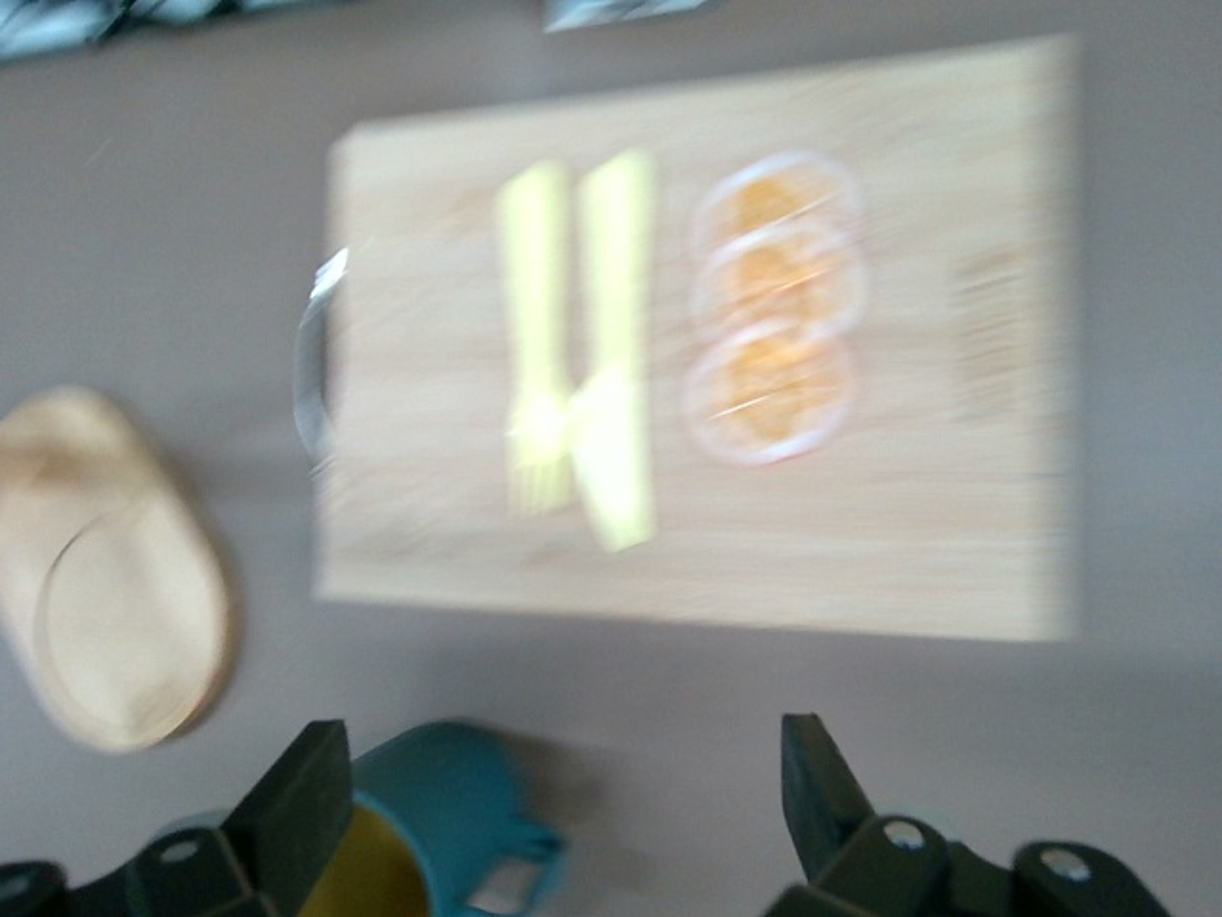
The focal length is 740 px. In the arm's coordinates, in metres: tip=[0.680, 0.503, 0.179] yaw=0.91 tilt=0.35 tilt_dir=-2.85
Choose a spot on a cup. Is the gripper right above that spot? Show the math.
Cup: pixel (440, 822)
Where the gripper would land: (698, 626)
Gap right in the image: about -0.091 m
Gap up in the image: about -0.068 m
Image right, in the arm's axes = (cos(yaw), sin(yaw)) = (cos(0.91), sin(0.91)) = (0.614, 0.790)
Image up, in the arm's axes = (-sin(yaw), cos(yaw)) = (-0.790, 0.614)
Move = gap right * image right + gap up * image up = -0.091 * (0.614, 0.790) + (-0.068) * (-0.790, 0.614) = (-0.002, -0.114) m
New position = tip + move = (0.680, 0.503) + (-0.002, -0.114) = (0.678, 0.389) m
Distance to move = sqrt((-0.002)^2 + (-0.114)^2) = 0.114 m
Lined up (within 0.02 m)? 0.114 >= 0.02, so no
